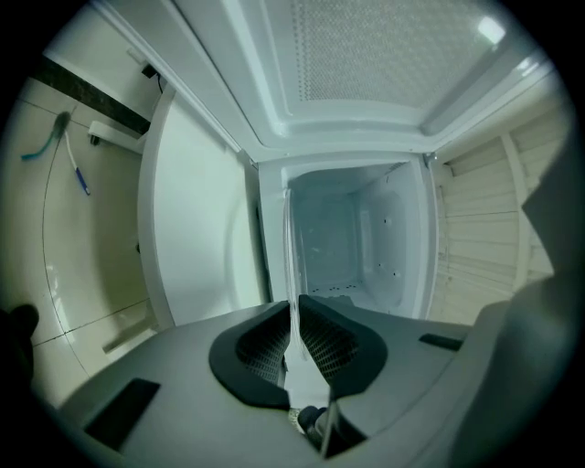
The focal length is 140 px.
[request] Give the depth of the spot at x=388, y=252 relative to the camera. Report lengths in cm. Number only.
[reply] 27.6
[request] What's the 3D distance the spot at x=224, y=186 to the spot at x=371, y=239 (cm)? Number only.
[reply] 36.2
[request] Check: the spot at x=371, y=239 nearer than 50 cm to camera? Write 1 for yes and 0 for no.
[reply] 1
